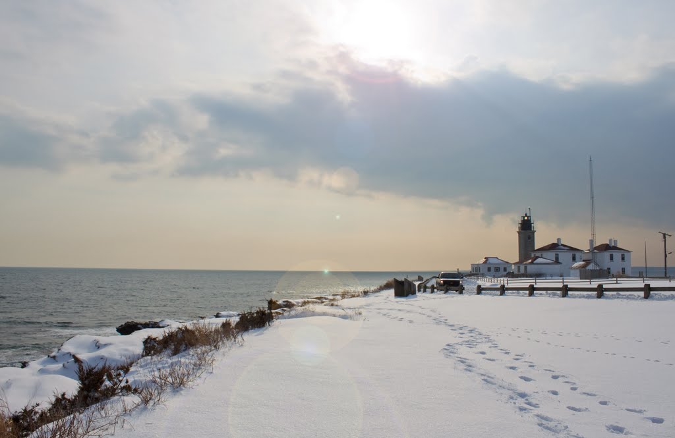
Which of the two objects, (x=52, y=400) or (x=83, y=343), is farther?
(x=83, y=343)

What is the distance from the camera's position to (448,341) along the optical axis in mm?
11070

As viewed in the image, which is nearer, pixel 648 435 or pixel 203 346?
pixel 648 435

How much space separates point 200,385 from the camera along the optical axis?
6.39m

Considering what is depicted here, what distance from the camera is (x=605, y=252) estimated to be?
62812 mm

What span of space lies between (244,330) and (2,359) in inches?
577

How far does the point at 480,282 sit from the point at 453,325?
43.3m

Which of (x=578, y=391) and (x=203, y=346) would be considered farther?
(x=203, y=346)

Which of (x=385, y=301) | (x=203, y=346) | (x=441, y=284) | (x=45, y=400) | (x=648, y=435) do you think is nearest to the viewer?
(x=648, y=435)

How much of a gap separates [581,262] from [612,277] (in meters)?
9.99

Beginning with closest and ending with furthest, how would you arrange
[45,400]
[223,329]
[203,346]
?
[45,400]
[203,346]
[223,329]

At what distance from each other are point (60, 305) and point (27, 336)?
20.7 meters

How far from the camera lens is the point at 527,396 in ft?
20.5

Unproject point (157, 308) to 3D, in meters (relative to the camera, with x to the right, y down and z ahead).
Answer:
(-18.22, 9.09, 43.06)

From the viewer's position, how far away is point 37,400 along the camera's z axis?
879cm

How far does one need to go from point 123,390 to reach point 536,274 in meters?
62.9

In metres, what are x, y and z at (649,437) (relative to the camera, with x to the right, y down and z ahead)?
(3.55, 2.48, 4.82)

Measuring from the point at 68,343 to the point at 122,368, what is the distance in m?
9.83

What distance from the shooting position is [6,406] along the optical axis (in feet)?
22.2

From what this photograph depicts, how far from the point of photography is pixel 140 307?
141 ft

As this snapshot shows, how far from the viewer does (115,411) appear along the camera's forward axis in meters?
5.32

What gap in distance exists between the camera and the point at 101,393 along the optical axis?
21.6 ft

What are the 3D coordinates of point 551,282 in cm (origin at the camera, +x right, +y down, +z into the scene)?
(2205, 659, 4375)
